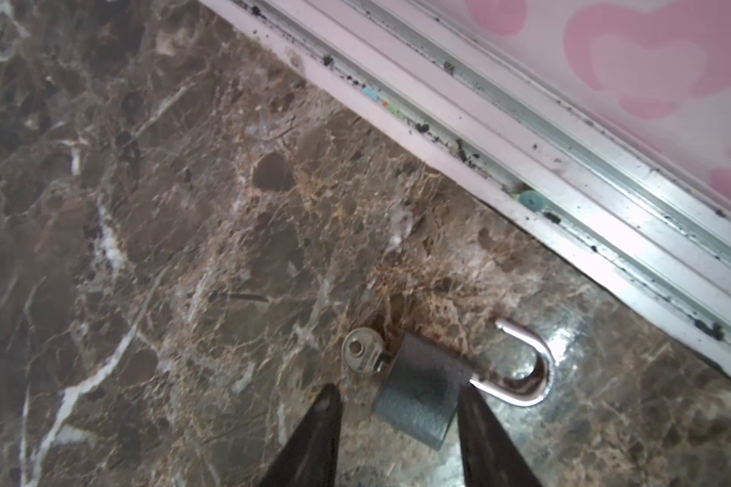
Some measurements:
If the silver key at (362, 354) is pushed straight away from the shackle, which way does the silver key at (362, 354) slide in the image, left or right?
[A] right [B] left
B
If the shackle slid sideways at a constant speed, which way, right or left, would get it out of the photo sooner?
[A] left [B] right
B
